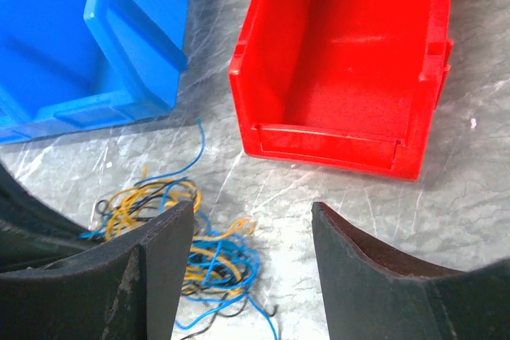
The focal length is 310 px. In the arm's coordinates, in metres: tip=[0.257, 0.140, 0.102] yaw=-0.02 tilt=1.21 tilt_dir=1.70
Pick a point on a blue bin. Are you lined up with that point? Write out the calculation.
Blue bin: at (70, 67)
Spot straight below the gripper: (303, 228)
Offset right in the picture ~ -0.248 m
Offset up in the picture ~ 0.184 m
Picture right, in the arm's axes = (cos(yaw), sin(yaw)) = (cos(-0.02), sin(-0.02)) = (1.000, -0.020)
Picture up, in the arm's axes = (-sin(yaw), cos(yaw)) = (0.020, 1.000)
Move = offset right * picture right + offset up * picture up = -0.248 * (1.000, -0.020) + 0.184 * (0.020, 1.000) = (-0.244, 0.189) m
Target = tip + move = (0.257, 0.140) + (-0.244, 0.189) = (0.013, 0.329) m
Length of the move = sqrt((-0.244)**2 + 0.189**2) = 0.309 m
Lined up (within 0.02 m)? 0.309 >= 0.02, so no
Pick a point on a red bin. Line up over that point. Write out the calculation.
Red bin: at (339, 67)
Spot straight below the gripper: (303, 228)
Offset right in the picture ~ 0.038 m
Offset up in the picture ~ 0.130 m
Picture right, in the arm's axes = (cos(yaw), sin(yaw)) = (cos(-0.02), sin(-0.02)) = (1.000, -0.020)
Picture up, in the arm's axes = (-sin(yaw), cos(yaw)) = (0.020, 1.000)
Move = offset right * picture right + offset up * picture up = 0.038 * (1.000, -0.020) + 0.130 * (0.020, 1.000) = (0.041, 0.129) m
Target = tip + move = (0.257, 0.140) + (0.041, 0.129) = (0.298, 0.269) m
Length of the move = sqrt(0.041**2 + 0.129**2) = 0.135 m
Lined up before the move (within 0.02 m)? 0.135 >= 0.02, so no
